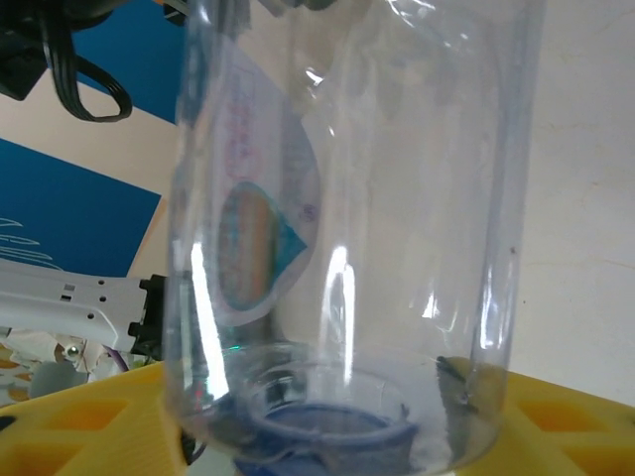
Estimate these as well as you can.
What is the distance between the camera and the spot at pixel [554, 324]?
206 millimeters

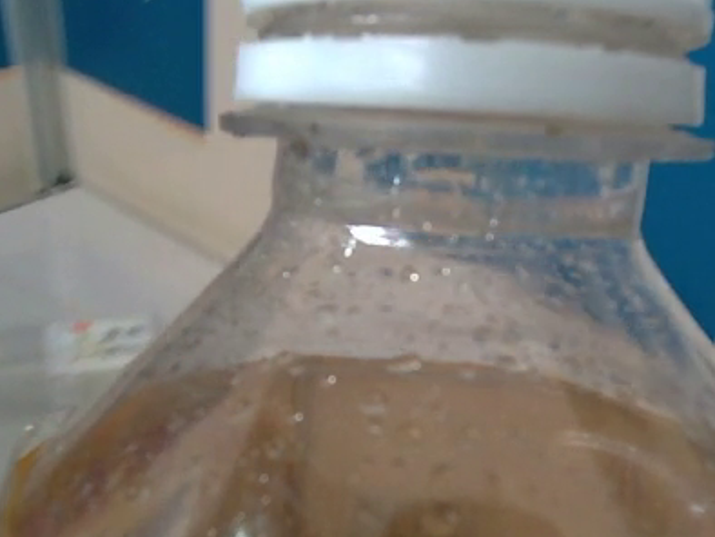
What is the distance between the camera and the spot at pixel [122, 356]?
583 millimeters

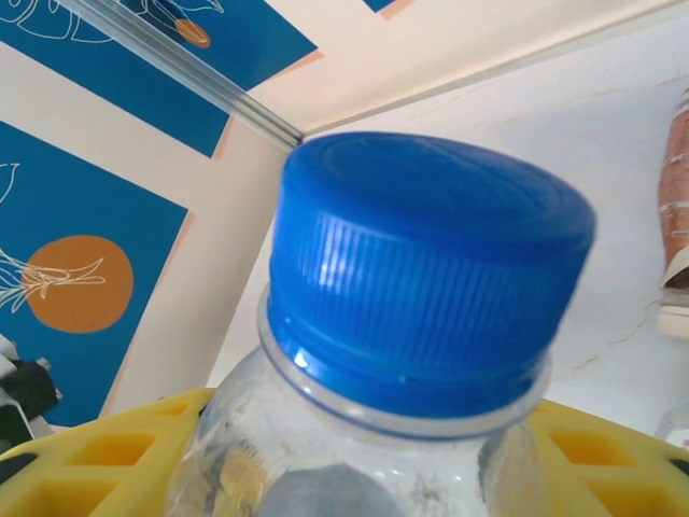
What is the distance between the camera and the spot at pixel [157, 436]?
69 millimeters

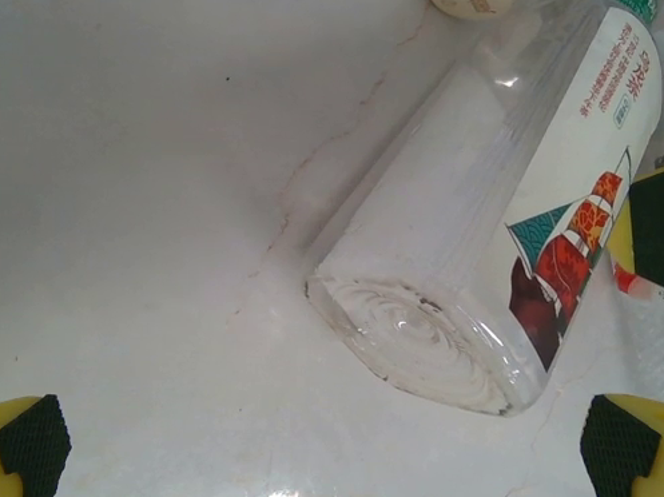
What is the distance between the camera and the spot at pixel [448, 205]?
126 millimeters

